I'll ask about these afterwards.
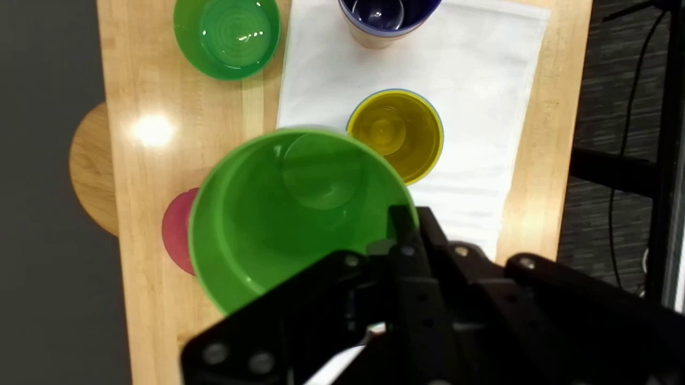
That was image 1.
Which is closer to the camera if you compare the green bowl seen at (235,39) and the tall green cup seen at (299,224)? The tall green cup
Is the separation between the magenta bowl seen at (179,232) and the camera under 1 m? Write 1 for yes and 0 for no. 1
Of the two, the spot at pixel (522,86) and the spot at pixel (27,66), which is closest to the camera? The spot at pixel (522,86)
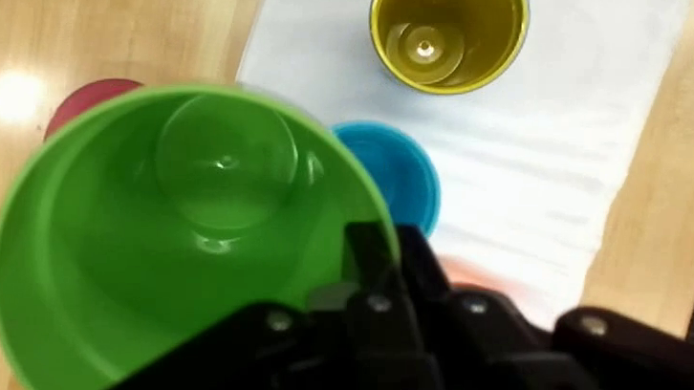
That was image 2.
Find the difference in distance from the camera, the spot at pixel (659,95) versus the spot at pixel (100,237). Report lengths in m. 0.352 m
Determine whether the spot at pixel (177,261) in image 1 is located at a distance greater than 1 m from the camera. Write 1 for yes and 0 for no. 0
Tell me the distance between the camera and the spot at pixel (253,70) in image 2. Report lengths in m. 0.559 m
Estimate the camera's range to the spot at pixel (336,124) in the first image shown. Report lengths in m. 0.503 m
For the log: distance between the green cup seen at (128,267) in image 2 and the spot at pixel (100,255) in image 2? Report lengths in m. 0.011 m
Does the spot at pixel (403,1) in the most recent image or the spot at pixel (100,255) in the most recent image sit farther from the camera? The spot at pixel (403,1) in the most recent image
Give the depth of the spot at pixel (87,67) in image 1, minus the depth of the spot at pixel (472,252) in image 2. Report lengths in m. 0.752 m
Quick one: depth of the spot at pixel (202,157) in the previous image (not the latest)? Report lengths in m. 0.518 m
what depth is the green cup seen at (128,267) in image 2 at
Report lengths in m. 0.220 m
